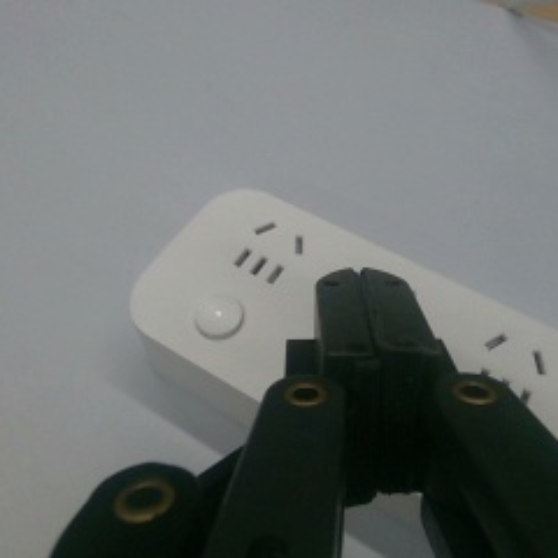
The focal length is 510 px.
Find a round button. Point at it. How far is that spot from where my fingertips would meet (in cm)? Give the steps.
Where the fingertips would meet: at (341, 308), depth ≈ 11.2 cm
Round button: at (222, 310), depth ≈ 15.7 cm
Ahead = object depth - fingertip depth = 15.7 - 11.2 = 4.5 cm
Right of the fingertips ≈ -3.3 cm
Down from the fingertips ≈ 0.3 cm
Total distance = √(ahead² + right² + down²) = √(4.5² + (-3.3)² + 0.3²) = 5.6 cm
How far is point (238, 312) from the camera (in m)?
0.16
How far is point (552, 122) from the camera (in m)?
0.26
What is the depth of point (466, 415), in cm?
6.6
